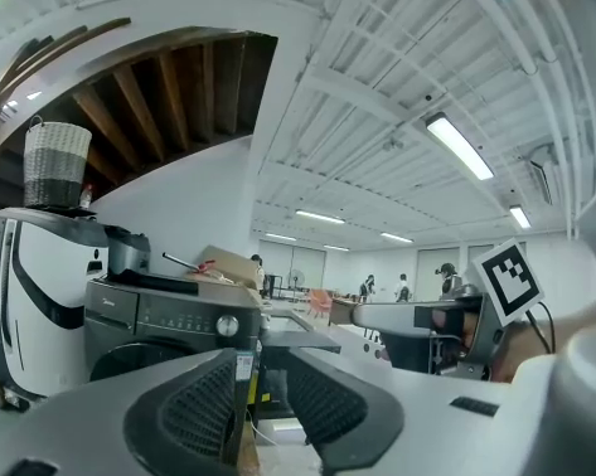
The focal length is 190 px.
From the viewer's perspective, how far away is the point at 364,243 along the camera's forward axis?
6813mm

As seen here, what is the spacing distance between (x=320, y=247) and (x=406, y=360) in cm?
672.9

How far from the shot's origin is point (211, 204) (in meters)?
1.889

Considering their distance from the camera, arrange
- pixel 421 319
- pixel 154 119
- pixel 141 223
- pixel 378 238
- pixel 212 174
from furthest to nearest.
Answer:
1. pixel 378 238
2. pixel 212 174
3. pixel 141 223
4. pixel 154 119
5. pixel 421 319

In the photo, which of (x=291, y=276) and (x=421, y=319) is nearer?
(x=421, y=319)

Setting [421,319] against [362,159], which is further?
[362,159]

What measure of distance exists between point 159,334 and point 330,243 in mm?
6568

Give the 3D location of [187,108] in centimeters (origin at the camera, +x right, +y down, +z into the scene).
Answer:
(-90.6, -116.4, 132.8)

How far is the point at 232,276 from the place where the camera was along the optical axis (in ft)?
5.650

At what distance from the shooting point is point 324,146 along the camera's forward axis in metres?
2.456

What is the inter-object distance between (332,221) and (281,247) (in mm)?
2082

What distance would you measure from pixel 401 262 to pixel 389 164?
472.9 centimetres

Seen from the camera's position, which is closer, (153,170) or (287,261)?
(153,170)

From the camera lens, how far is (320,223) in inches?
217.87

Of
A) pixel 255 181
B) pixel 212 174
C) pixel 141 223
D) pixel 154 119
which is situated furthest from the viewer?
pixel 255 181

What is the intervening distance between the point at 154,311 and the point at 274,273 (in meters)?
5.857

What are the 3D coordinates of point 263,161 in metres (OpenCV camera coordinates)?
(-0.448, -1.075, 2.564)

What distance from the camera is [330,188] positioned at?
3.489 m

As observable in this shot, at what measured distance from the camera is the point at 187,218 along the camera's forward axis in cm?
175.6

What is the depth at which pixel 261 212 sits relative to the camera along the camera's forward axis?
4.960 metres

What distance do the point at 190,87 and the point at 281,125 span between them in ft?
3.737

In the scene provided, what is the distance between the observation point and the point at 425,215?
176.14 inches

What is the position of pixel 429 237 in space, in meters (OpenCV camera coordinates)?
(4.229, -0.084, 5.775)
